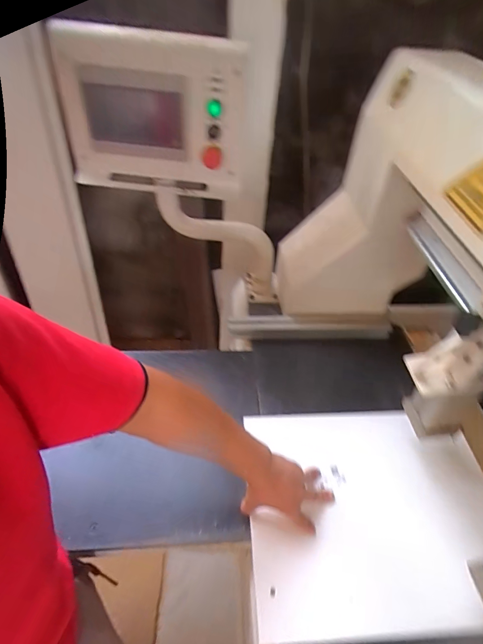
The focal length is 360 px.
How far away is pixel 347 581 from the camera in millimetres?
544

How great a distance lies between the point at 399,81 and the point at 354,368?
0.586 metres

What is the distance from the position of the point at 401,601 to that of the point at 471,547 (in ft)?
0.450

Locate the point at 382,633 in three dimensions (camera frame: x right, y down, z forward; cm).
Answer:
(19.8, 43.8, 50.3)

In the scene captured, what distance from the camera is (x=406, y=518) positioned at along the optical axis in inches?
23.60

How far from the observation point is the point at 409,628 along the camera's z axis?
50.4 cm

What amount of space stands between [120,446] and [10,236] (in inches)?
42.06

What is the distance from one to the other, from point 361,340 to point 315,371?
13.9 centimetres

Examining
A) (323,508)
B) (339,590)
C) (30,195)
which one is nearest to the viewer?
(339,590)

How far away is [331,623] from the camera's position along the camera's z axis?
0.507m

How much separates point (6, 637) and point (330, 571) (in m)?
0.445

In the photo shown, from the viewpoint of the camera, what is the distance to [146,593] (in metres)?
1.181

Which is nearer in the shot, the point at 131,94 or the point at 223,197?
the point at 131,94

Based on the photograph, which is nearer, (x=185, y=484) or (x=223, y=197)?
(x=185, y=484)

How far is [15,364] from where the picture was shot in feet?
0.899

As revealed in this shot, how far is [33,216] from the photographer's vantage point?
131.5cm

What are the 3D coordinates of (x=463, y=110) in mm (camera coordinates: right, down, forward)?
(336, -319, 540)

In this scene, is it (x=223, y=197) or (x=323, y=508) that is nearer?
(x=323, y=508)

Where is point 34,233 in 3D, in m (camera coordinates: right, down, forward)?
(-0.780, -0.332, 1.344)

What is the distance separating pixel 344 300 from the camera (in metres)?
0.948

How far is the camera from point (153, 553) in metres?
1.222

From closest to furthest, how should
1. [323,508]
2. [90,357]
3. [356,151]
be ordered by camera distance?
[90,357], [323,508], [356,151]

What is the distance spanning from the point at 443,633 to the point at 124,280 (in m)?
1.511
